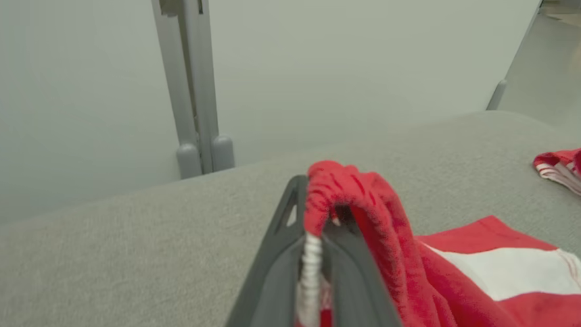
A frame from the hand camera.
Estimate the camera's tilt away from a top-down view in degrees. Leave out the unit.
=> 56
